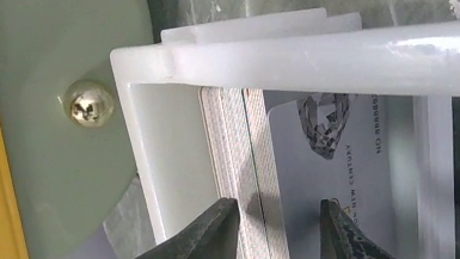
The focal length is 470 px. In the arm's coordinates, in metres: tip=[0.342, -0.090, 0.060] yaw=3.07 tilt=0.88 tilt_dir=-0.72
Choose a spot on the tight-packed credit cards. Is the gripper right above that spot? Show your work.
Tight-packed credit cards: at (317, 131)
Going straight down, the gripper lands at: (301, 211)
Offset right in the image: about 0.006 m
Offset up in the image: about 0.028 m
Image right, in the arm's axes = (cos(yaw), sin(yaw)) = (cos(3.07), sin(3.07)) = (-0.997, 0.072)
Image up, in the arm's axes = (-sin(yaw), cos(yaw)) = (-0.072, -0.997)
Move = offset right * image right + offset up * image up = 0.006 * (-0.997, 0.072) + 0.028 * (-0.072, -0.997) = (-0.008, -0.027) m
Target = tip + move = (0.342, -0.090) + (-0.008, -0.027) = (0.334, -0.117) m
Distance to move = sqrt((-0.008)^2 + (-0.027)^2) = 0.028 m
Lined up (within 0.02 m)? 0.028 >= 0.02, so no
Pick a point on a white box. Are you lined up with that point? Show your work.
White box: at (394, 55)
Going straight down, the gripper lands at: (301, 211)
Offset right in the image: about 0.047 m
Offset up in the image: about 0.059 m
Image right, in the arm's axes = (cos(yaw), sin(yaw)) = (cos(3.07), sin(3.07)) = (-0.997, 0.072)
Image up, in the arm's axes = (-sin(yaw), cos(yaw)) = (-0.072, -0.997)
Move = offset right * image right + offset up * image up = 0.047 * (-0.997, 0.072) + 0.059 * (-0.072, -0.997) = (-0.051, -0.055) m
Target = tip + move = (0.342, -0.090) + (-0.051, -0.055) = (0.291, -0.145) m
Distance to move = sqrt((-0.051)^2 + (-0.055)^2) = 0.075 m
Lined up (within 0.02 m)? 0.075 >= 0.02, so no
